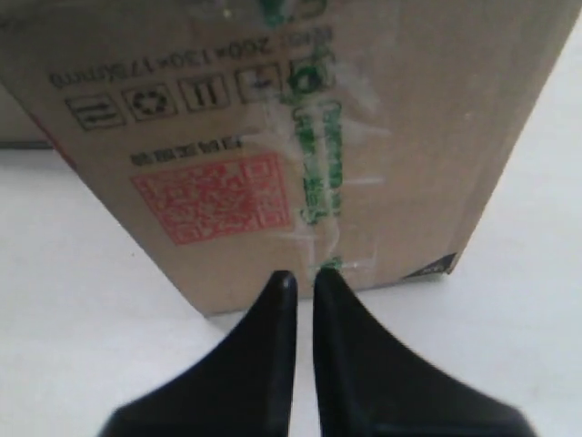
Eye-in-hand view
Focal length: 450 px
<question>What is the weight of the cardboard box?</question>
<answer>The weight of the cardboard box cannot be determined from the photo.</answer>
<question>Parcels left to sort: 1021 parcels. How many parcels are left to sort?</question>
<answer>There are 1021 parcels left to sort.</answer>
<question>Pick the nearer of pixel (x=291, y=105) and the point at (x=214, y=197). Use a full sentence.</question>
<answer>Pixel (x=291, y=105) and the point at (x=214, y=197) differ in depth, and the closer of them is pixel (x=291, y=105).</answer>
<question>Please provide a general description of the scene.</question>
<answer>A brown cardboard box with upside-down printing, a red square code and a strip of green-printed tape stands on a pale surface. Two dark gripper fingers extend from the bottom of the view toward it.</answer>
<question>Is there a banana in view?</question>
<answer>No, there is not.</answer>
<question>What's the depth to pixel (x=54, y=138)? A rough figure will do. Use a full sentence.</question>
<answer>The picture puts pixel (x=54, y=138) at a depth of 11cm.</answer>
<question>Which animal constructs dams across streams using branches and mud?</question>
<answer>The beaver constructs dams across streams using branches and mud.</answer>
